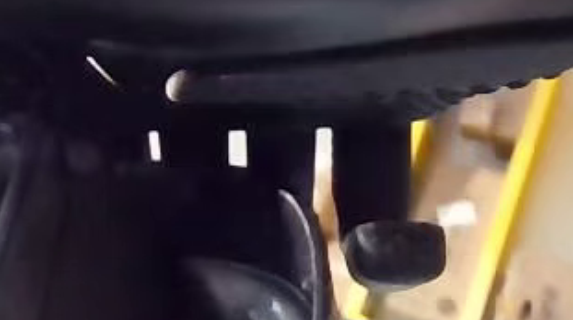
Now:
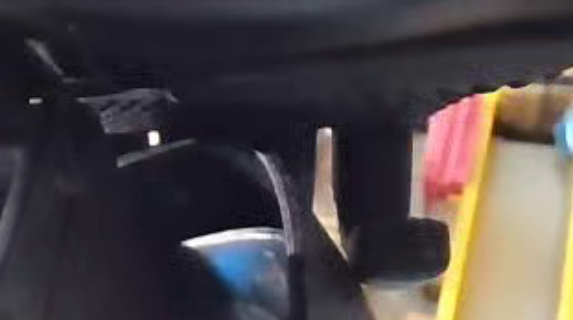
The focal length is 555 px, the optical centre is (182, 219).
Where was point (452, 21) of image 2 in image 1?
on the gripper
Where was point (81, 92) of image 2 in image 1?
on the gripper
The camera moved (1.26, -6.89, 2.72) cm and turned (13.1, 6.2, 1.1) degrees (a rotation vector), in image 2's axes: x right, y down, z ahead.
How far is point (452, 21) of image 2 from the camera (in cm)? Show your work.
Same point in image 1: it moves with the camera, so can't triangulate
Estimated depth ≈ 5.3 cm
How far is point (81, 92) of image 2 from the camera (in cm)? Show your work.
Same point in image 1: it moves with the camera, so can't triangulate
Estimated depth ≈ 6.6 cm
